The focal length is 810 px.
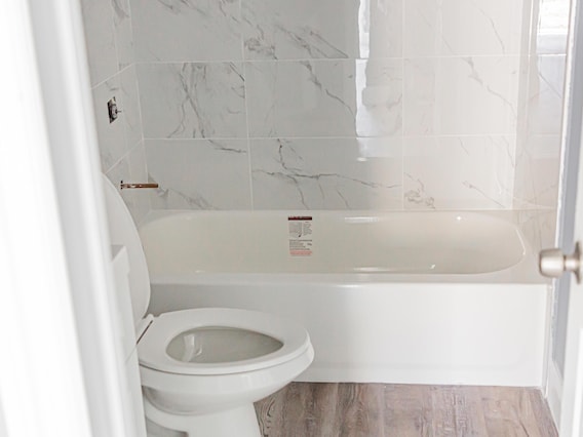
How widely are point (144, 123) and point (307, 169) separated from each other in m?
0.72

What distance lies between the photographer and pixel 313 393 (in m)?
2.79

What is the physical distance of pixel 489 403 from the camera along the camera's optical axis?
2.68 meters

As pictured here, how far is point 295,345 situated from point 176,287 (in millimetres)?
735

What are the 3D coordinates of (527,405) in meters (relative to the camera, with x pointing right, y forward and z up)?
(0.78, 2.66, -0.62)

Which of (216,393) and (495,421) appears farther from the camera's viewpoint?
(495,421)

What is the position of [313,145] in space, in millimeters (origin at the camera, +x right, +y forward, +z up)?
(93, 3382, 308)

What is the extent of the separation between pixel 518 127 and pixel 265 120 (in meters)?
1.03

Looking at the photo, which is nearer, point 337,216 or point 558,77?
point 558,77

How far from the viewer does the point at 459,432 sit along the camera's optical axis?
8.30ft

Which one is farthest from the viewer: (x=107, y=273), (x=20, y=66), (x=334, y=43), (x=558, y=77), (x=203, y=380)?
(x=334, y=43)

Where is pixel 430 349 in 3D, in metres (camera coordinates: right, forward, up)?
(0.48, 2.77, -0.45)

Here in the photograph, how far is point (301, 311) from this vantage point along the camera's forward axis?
2.79 metres

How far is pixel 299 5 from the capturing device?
3.19 meters

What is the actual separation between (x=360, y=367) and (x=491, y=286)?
0.53 metres

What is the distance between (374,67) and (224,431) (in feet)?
5.31

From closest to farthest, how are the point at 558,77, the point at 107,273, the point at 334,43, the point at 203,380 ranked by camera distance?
the point at 107,273 → the point at 203,380 → the point at 558,77 → the point at 334,43

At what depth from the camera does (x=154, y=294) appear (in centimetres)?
287

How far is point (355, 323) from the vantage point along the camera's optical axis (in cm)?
276

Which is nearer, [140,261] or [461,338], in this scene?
[140,261]

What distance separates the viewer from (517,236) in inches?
124

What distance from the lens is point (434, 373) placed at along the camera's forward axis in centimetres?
281

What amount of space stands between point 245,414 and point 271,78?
151 cm
